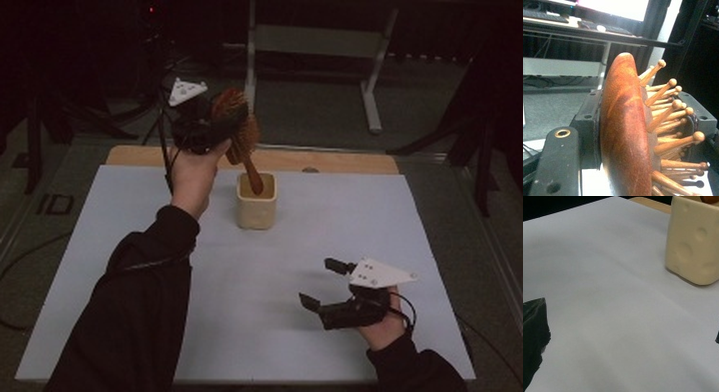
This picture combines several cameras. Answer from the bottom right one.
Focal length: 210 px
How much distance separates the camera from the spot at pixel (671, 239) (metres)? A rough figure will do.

roughly 0.29 metres

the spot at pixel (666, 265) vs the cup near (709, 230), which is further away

the spot at pixel (666, 265)

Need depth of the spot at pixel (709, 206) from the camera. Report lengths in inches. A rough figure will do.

roughly 9 inches

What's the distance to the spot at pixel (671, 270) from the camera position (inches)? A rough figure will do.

roughly 13 inches

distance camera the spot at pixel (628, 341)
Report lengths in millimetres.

roughly 230 millimetres

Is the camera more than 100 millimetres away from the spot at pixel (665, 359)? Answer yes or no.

yes

